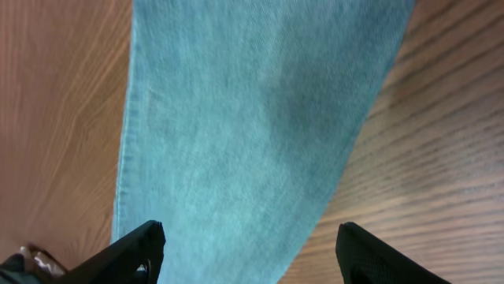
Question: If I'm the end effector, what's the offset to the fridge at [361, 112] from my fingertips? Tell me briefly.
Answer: I don't see a fridge.

Question: What translation, sideways and vertical only, points the jaws at the denim at [252, 118]? Tell me briefly.
Answer: Approximately 0.001 metres to the right and 0.007 metres up.

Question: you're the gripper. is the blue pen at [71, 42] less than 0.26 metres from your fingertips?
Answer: No blue pen in view, so I can't say.

